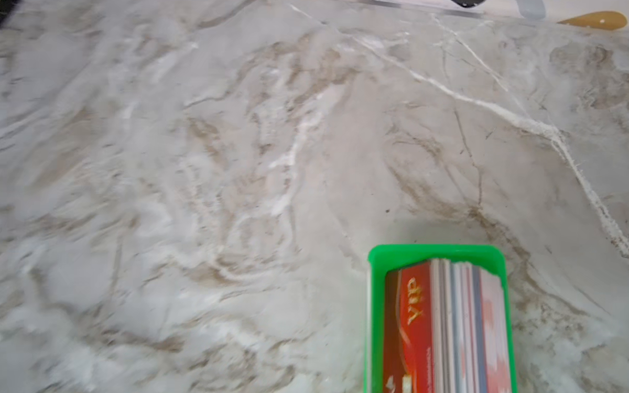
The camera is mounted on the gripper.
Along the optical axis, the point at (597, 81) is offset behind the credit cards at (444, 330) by 3.1 inches.
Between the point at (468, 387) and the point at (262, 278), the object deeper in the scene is the point at (262, 278).
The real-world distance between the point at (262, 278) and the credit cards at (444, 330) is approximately 6.3 inches.
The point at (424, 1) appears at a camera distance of 15.7 inches.
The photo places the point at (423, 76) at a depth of 13.5 inches.
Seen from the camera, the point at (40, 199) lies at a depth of 16.2 inches.
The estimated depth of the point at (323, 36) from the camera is 15.6 inches.
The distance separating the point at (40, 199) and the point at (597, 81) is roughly 22.0 inches.
